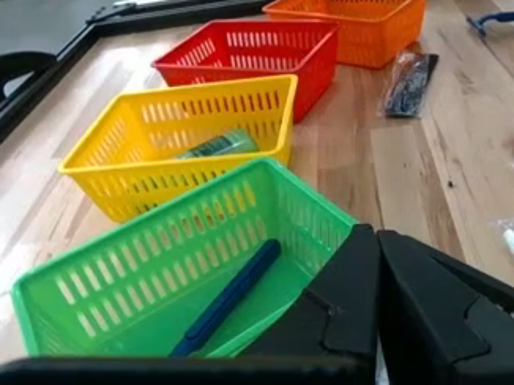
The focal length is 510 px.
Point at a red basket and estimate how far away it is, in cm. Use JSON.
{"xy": [235, 49], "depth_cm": 62.8}
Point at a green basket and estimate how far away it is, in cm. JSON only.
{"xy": [112, 302], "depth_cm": 31.3}
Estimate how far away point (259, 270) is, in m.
0.34
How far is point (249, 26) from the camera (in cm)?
60.9
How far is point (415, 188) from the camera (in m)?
0.39
